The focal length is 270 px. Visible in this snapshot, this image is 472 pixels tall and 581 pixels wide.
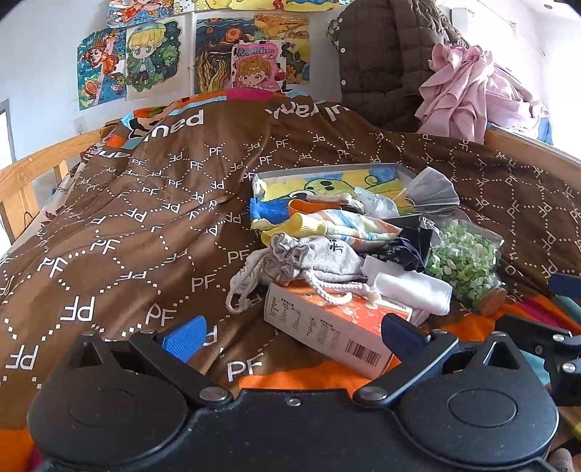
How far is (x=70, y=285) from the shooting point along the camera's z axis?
0.198 meters

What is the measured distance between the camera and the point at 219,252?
383 mm

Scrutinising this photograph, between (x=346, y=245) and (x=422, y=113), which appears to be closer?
(x=346, y=245)

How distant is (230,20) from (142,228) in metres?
1.093

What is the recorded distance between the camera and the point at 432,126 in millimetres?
604

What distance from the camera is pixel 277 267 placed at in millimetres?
234

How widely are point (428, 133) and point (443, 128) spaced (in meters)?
0.047

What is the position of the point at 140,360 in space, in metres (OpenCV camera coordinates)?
(-0.051, 0.037, 0.075)

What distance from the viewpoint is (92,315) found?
0.188 meters

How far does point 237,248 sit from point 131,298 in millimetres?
198

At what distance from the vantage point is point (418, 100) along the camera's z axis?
711 mm

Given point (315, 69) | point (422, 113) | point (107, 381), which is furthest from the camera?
point (315, 69)

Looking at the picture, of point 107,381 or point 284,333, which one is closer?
point 107,381

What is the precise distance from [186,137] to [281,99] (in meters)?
0.322

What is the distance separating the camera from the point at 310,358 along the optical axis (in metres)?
0.228

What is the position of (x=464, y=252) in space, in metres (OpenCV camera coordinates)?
(0.229, 0.002, 0.312)

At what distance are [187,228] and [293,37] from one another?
111.2cm

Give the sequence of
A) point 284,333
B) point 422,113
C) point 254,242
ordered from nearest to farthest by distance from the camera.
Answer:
1. point 284,333
2. point 254,242
3. point 422,113

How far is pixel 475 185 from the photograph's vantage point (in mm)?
481

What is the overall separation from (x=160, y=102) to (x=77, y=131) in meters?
0.435

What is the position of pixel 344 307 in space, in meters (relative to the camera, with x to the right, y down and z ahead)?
(0.044, 0.050, 0.233)

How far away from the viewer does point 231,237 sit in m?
0.420

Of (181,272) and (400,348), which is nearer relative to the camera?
(400,348)
